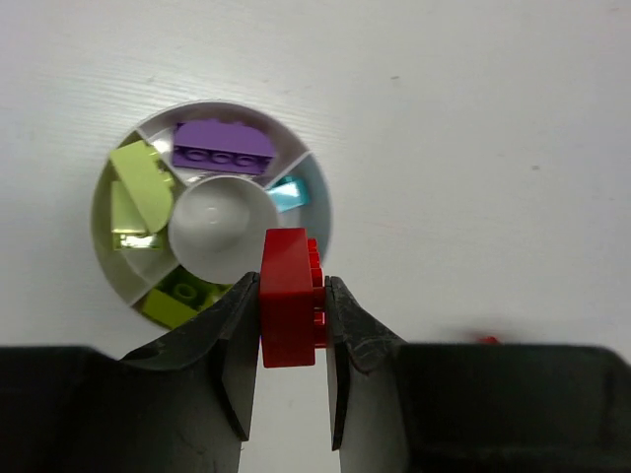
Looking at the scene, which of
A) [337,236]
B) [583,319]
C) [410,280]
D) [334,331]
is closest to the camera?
[334,331]

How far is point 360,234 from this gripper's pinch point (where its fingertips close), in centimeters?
23.7

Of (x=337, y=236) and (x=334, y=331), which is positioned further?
(x=337, y=236)

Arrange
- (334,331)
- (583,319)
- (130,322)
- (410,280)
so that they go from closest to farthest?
(334,331)
(130,322)
(410,280)
(583,319)

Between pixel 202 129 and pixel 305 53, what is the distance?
0.483ft

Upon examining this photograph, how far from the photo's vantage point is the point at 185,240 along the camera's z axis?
213 millimetres

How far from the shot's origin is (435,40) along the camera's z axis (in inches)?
14.68

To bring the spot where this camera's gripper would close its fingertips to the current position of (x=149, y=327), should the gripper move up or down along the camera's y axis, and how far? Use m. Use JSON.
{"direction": "down", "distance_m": 0.057}

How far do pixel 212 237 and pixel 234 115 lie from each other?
0.079 m

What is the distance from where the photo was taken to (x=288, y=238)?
0.553ft

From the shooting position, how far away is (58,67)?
27.5 centimetres

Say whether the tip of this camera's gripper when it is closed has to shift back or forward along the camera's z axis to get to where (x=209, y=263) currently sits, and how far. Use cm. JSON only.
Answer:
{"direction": "forward", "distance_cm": 6.9}

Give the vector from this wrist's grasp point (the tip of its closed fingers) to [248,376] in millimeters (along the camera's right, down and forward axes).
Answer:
(-12, 23, -37)

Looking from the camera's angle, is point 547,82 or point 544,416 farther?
point 547,82

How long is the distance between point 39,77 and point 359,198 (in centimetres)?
27.1

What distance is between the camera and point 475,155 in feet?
1.346

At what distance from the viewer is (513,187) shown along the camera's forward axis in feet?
1.428

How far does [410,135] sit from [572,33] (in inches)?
9.39

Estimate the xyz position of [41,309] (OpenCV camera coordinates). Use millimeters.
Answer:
(-206, 54, 296)

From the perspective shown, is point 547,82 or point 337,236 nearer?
point 337,236

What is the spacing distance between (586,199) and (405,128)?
10.96 inches

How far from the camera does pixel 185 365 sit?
0.208ft

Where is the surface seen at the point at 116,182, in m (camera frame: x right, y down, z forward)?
(-0.112, -0.034, 0.225)

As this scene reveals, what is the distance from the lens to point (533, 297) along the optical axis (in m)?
0.474

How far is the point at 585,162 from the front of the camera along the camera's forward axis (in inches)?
18.41

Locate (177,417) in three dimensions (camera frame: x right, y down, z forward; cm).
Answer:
(-2.0, 2.7, 5.8)

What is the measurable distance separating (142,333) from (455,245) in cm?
32.2
